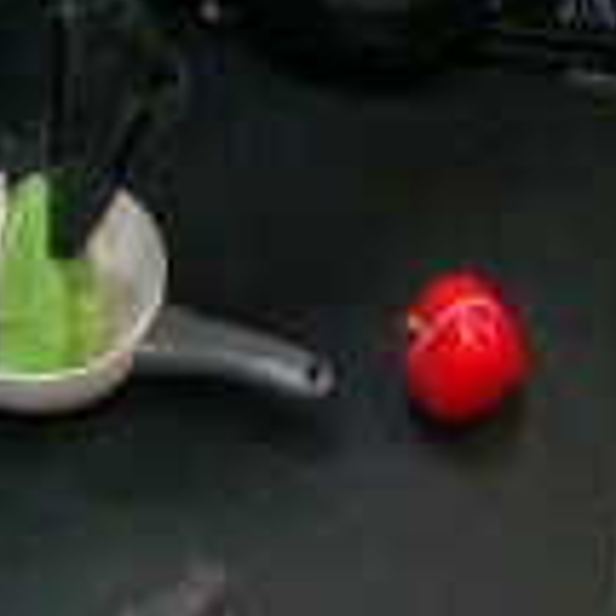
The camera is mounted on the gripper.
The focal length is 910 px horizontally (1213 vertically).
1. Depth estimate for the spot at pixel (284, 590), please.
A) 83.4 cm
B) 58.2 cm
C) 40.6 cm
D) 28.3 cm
C
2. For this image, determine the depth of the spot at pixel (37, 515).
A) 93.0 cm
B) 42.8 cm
B
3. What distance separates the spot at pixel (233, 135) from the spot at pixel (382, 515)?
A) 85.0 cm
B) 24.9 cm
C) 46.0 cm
B
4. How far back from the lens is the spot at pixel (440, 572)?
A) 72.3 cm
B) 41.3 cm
B
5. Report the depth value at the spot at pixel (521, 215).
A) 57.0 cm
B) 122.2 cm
A
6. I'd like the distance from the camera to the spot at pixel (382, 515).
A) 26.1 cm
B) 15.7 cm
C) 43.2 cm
C
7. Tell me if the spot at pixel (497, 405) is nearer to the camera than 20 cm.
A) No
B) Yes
A
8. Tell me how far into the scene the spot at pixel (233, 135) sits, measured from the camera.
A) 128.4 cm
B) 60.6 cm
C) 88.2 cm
B
